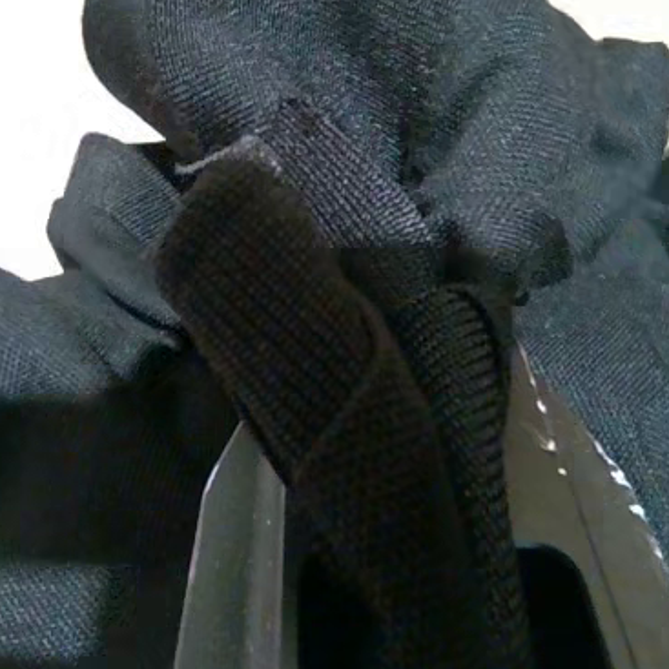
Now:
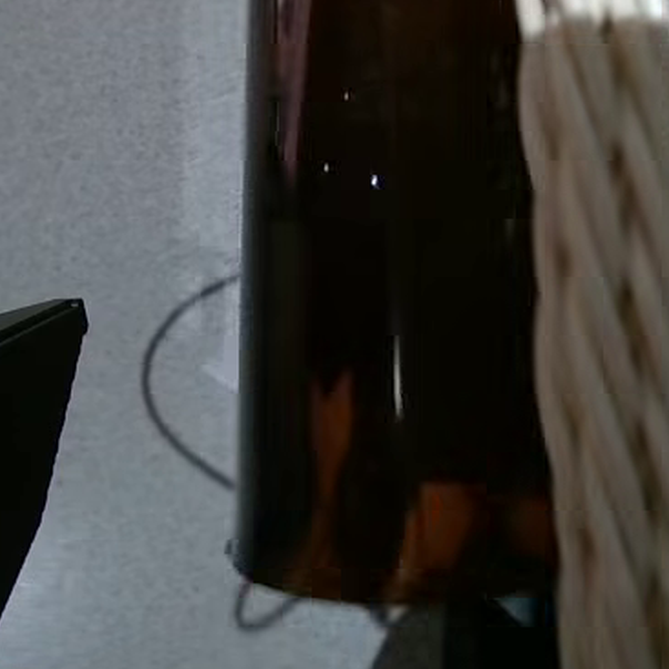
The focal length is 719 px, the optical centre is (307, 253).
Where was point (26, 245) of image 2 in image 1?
out of view
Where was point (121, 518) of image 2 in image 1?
out of view
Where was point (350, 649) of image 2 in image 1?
out of view
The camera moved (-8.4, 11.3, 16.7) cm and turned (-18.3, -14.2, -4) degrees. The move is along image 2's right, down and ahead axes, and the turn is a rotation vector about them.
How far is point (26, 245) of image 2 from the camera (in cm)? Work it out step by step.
In image 1: out of view, so can't triangulate
Depth ~ 50.4 cm
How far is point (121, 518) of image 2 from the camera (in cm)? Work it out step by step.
In image 1: out of view, so can't triangulate
Depth ~ 47.7 cm
